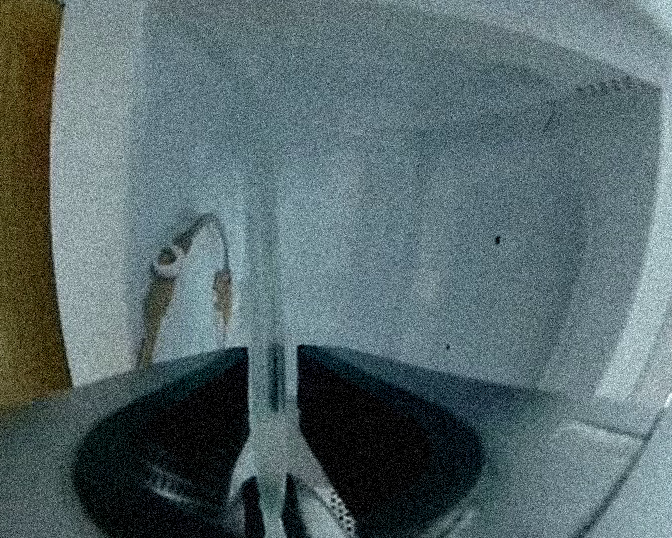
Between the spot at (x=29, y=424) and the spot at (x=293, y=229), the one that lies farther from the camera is the spot at (x=293, y=229).
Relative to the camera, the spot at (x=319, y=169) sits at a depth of 0.248 m.
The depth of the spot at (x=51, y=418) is 0.046 m.
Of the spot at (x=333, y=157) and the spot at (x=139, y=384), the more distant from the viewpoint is the spot at (x=333, y=157).
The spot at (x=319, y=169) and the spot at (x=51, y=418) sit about 0.239 m from each other.
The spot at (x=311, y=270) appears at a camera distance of 0.283 m.
